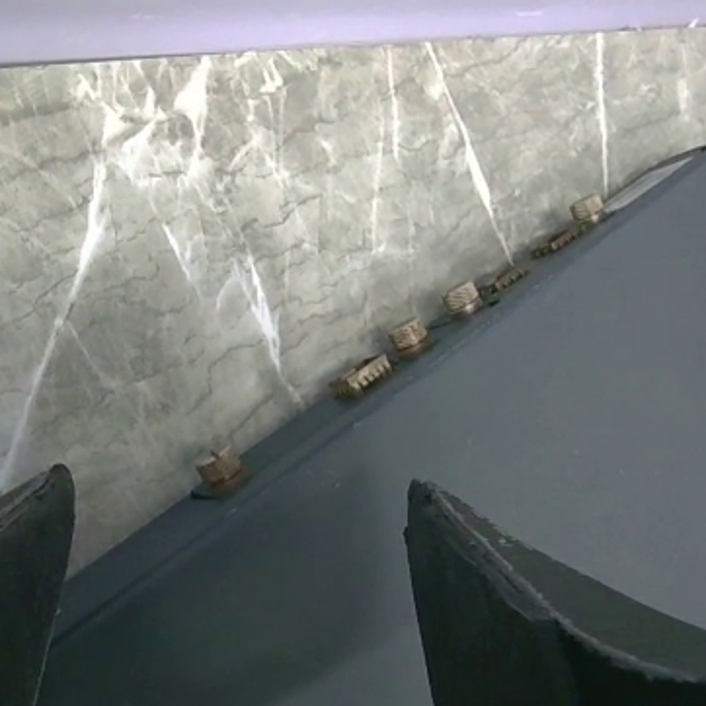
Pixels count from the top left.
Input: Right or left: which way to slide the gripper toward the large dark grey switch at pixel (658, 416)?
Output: Right.
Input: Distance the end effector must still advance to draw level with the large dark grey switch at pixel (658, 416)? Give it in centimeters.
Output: 6 cm.
